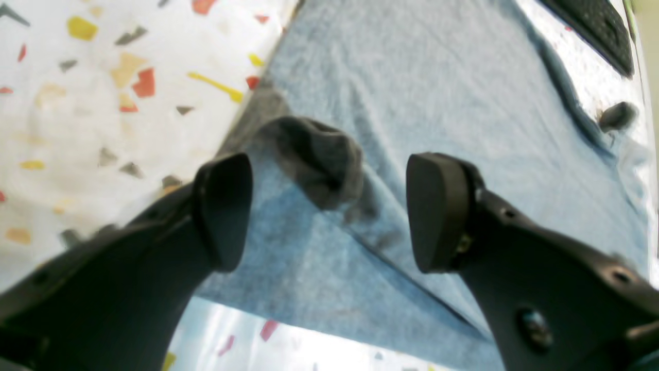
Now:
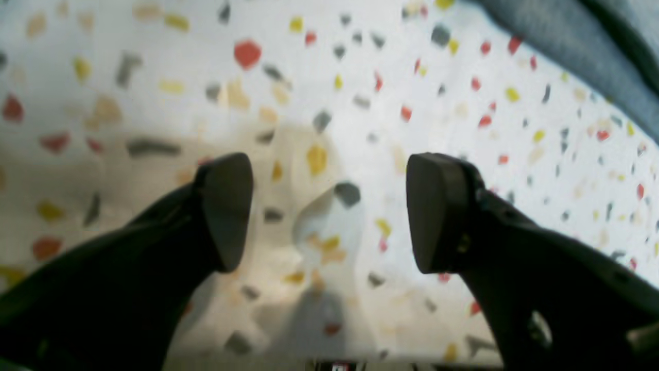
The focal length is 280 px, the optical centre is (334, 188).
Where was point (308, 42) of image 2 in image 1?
out of view
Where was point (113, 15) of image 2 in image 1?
out of view
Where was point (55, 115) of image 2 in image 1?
out of view
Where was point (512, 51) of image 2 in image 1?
[267, 340]
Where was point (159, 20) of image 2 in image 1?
out of view
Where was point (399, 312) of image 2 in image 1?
out of view
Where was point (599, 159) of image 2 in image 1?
out of view
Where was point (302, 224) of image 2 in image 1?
out of view
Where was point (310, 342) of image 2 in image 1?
out of view
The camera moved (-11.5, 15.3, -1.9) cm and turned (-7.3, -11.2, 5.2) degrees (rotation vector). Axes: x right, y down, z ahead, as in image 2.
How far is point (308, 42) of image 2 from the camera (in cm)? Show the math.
In image 1: out of view, so can't triangulate
Estimated depth ≈ 14.1 cm
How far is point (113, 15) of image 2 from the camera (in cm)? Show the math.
In image 1: out of view, so can't triangulate
Estimated depth ≈ 11.4 cm
